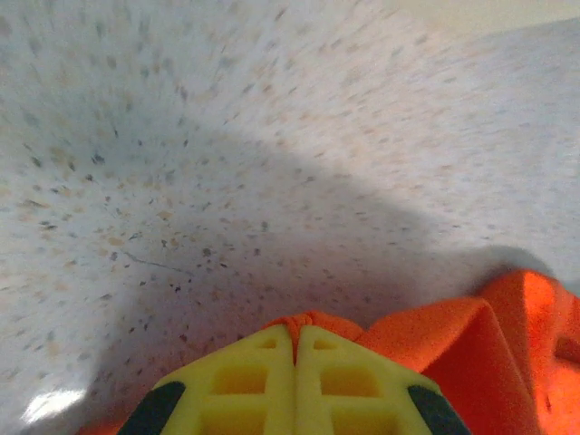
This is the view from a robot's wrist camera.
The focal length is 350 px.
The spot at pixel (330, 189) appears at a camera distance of 16.5 cm.
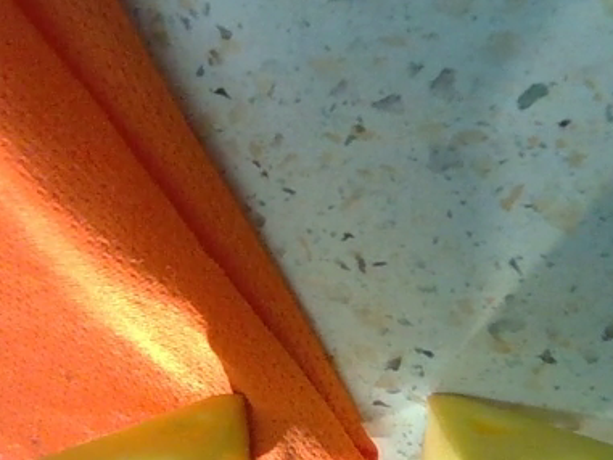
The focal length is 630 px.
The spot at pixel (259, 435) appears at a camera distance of 9.7 cm.
